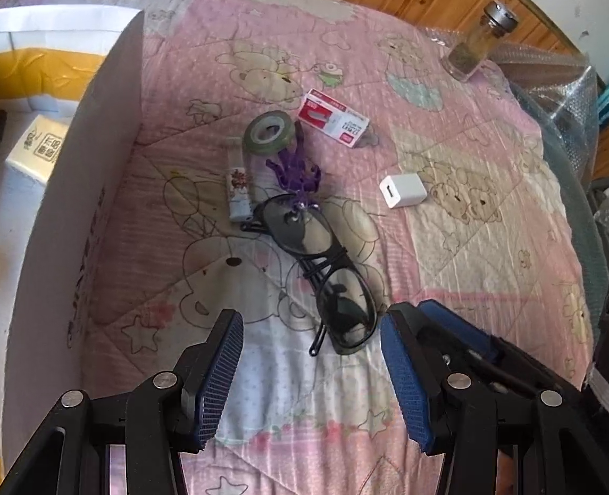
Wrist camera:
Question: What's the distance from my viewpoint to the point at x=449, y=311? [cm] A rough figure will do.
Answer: 19 cm from the camera.

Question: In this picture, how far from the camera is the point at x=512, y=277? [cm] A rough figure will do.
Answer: It's about 36 cm away.

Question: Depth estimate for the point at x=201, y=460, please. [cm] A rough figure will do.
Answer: Roughly 18 cm from the viewpoint.

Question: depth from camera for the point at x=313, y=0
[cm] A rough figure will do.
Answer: I'd say 46 cm.

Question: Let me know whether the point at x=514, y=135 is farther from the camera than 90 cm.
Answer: no

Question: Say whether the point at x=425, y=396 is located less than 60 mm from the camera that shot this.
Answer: no

